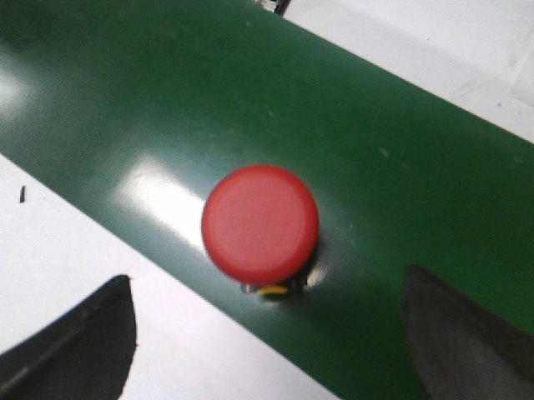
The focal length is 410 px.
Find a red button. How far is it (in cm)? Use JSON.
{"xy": [260, 218], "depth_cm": 13.6}
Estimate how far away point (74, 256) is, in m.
0.285
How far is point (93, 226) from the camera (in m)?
0.290
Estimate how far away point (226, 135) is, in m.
0.220
